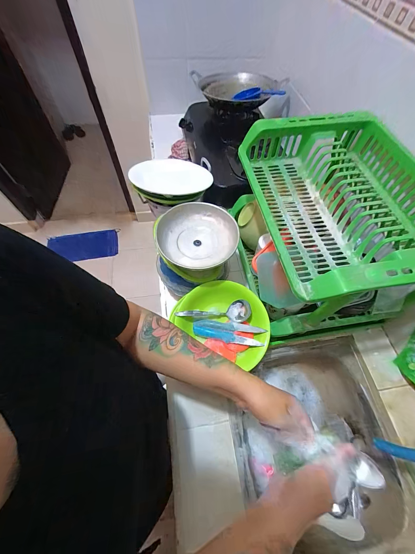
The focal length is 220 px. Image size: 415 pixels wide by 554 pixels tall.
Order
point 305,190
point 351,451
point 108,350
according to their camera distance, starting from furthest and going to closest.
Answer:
point 305,190 > point 108,350 > point 351,451

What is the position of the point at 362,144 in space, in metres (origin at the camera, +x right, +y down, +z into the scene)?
(0.421, -0.362, 0.609)

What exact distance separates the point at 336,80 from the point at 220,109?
25.38 inches

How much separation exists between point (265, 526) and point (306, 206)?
58.8 centimetres

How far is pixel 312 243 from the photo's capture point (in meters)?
0.50

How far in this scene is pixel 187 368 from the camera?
370 millimetres

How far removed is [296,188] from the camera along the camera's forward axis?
0.58 meters

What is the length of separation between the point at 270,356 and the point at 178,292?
1.006 feet

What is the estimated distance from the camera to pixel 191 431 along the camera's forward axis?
52.0cm

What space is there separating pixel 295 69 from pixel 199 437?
4.797ft

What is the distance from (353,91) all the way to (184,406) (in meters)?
1.61

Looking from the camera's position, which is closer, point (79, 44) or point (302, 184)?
point (302, 184)

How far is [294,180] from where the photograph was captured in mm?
594

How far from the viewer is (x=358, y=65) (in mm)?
1031

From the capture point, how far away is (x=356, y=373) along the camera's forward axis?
0.61m

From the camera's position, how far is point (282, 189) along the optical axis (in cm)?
58.2

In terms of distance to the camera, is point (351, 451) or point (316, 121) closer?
point (351, 451)

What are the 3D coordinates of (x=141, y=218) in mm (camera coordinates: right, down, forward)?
(-534, -476, 1821)

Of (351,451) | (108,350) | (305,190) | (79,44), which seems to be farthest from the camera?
(79,44)

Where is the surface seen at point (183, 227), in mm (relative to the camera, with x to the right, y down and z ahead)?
(-65, -134, 607)

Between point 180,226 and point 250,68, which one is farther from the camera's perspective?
point 250,68

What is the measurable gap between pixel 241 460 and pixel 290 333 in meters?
0.30

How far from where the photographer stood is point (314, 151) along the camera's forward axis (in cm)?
58.6
